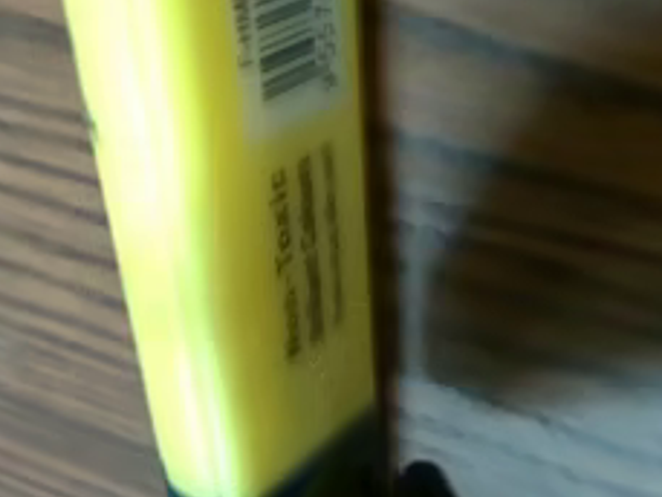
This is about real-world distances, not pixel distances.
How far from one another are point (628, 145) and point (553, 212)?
0.034 feet

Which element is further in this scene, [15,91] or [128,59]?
[15,91]

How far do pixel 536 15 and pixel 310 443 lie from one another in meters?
0.05

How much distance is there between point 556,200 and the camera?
0.290 feet

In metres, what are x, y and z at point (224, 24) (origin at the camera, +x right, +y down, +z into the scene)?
(-0.008, -0.018, 0.073)

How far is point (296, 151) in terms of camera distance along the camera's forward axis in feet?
0.27

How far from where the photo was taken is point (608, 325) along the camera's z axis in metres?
0.09

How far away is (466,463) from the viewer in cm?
11.1

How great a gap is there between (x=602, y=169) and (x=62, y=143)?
63 millimetres

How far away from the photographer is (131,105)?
0.07 meters

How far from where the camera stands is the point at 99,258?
0.392ft

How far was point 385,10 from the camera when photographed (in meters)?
0.09

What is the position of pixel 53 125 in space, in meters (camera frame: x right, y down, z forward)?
(-0.032, -0.015, 0.111)

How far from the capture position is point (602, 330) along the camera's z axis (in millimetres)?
94

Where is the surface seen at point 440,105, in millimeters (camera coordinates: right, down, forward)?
(11, -14, 88)

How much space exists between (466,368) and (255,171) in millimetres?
38

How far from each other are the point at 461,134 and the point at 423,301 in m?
0.02

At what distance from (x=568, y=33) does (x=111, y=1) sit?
0.126 ft

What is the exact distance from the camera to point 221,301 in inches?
3.22
